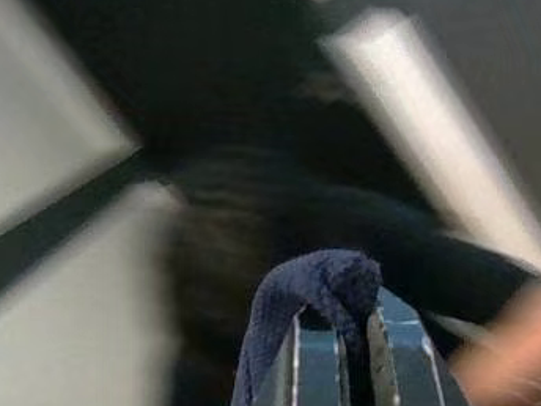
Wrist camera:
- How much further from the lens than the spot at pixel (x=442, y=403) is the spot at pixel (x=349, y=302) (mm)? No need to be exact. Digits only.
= 21
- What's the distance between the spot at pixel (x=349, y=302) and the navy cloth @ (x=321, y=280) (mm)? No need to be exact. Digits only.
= 8
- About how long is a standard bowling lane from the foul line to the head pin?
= It is about 18.3 metres, or 60 feet, long.
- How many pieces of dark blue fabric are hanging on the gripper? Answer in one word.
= One
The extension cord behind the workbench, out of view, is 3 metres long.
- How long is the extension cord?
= 3 metres
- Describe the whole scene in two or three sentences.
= A dark blue piece of fabric is draped over the tip of a gripper at the bottom of the view. Behind it, the background is dark and heavily blurred, with pale shapes on the left and a long whitish bar at the upper right. A blurry orange-pink shape shows at the lower right edge.
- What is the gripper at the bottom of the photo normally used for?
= Grasping and holding objects
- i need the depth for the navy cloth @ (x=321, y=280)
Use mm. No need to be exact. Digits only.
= 100
